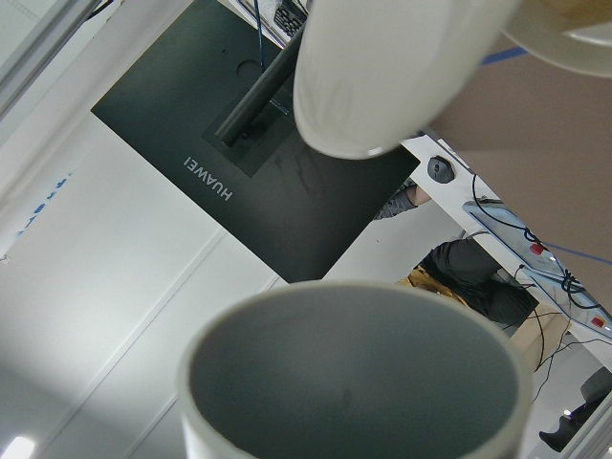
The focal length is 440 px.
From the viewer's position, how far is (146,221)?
2.486m

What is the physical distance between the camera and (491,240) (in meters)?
1.419

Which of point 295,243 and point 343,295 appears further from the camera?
point 295,243

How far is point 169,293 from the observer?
2.561 m

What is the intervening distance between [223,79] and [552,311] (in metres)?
1.446

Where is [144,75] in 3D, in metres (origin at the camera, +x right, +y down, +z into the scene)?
(-0.303, -0.286, 0.825)

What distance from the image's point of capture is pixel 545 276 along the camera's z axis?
4.035 ft

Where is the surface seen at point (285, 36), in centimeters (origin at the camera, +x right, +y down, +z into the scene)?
(-5.4, -47.9, 110.7)

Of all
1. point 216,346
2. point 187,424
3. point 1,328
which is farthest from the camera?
point 1,328

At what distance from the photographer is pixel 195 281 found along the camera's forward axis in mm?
2584

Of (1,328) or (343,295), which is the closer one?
(343,295)

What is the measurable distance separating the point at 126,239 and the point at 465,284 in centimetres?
179.7

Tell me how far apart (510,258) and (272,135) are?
1008 mm

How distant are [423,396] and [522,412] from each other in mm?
45

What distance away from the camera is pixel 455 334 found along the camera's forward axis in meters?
0.129

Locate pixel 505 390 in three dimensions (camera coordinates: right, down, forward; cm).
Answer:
(4.9, 4.0, 10.9)

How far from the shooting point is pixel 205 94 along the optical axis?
2.654ft

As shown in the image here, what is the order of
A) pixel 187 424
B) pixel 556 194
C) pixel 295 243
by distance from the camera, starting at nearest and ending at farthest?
pixel 187 424
pixel 556 194
pixel 295 243

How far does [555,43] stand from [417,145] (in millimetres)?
1000

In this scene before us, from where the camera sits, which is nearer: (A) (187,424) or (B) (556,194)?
(A) (187,424)

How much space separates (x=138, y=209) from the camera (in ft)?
8.099

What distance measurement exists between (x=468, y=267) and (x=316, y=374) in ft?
6.071

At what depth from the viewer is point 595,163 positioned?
18.75 inches
